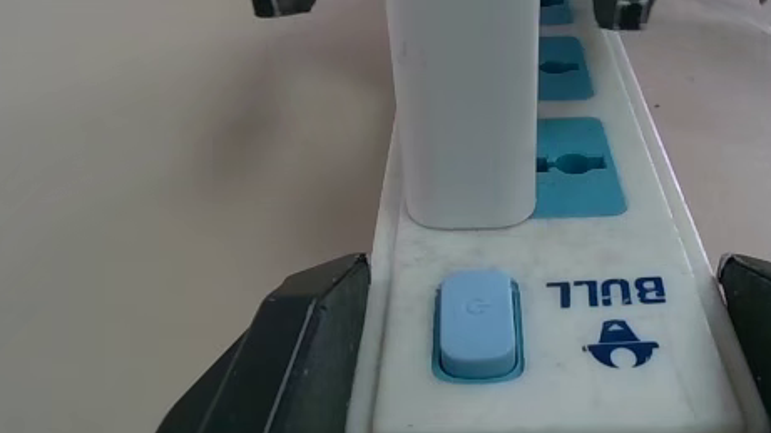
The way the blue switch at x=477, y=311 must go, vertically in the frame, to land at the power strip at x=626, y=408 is down.
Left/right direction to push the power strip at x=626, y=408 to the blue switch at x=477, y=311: left.
